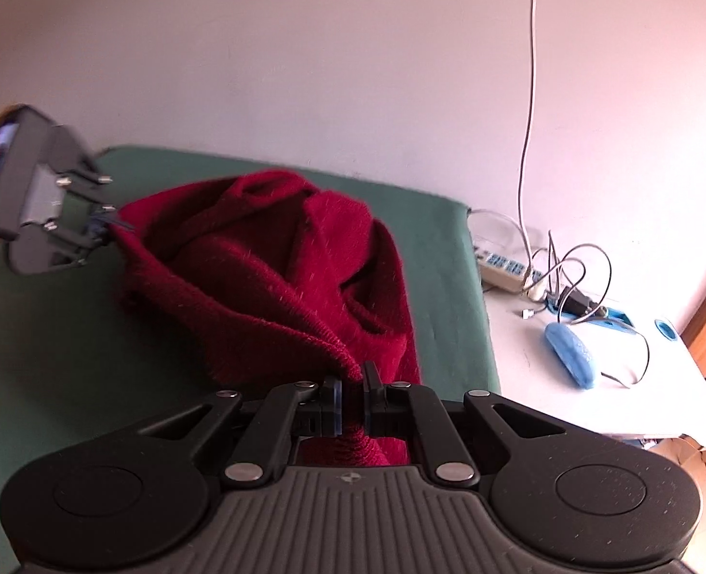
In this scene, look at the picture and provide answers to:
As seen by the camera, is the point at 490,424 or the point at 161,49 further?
the point at 161,49

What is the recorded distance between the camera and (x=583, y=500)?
45mm

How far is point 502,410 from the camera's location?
0.086m

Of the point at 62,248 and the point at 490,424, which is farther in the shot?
the point at 62,248

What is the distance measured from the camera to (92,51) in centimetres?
54.1

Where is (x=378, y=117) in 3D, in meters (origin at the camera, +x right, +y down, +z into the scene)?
(0.047, -0.311, 0.612)

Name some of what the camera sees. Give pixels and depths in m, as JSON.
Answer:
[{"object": "plain pale wall", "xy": [301, 63], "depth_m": 0.567}, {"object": "power strip", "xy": [506, 268], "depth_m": 0.661}, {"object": "green-covered counter", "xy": [50, 353], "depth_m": 0.252}]

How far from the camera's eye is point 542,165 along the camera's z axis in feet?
2.003

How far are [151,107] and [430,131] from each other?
592 millimetres

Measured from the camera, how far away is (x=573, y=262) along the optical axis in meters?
0.704

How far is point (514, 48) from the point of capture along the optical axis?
0.493m

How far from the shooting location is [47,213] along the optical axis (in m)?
0.190

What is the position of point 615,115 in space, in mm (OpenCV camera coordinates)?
(520, -341, 515)

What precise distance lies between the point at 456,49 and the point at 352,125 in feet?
0.799

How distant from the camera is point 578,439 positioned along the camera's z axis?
62 mm

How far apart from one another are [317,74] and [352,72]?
0.066 m

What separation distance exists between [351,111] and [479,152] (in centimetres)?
25.2

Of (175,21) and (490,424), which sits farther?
(175,21)
